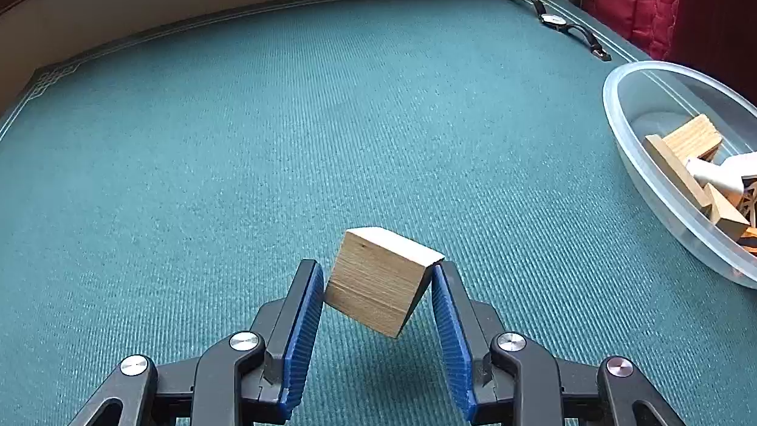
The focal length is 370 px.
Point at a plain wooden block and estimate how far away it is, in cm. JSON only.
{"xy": [375, 284], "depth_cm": 11.6}
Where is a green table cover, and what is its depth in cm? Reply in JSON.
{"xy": [253, 157], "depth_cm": 22.2}
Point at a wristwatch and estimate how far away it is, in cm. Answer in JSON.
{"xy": [554, 20], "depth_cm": 36.6}
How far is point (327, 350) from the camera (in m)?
0.138
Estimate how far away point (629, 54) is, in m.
0.326
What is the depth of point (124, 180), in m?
0.210
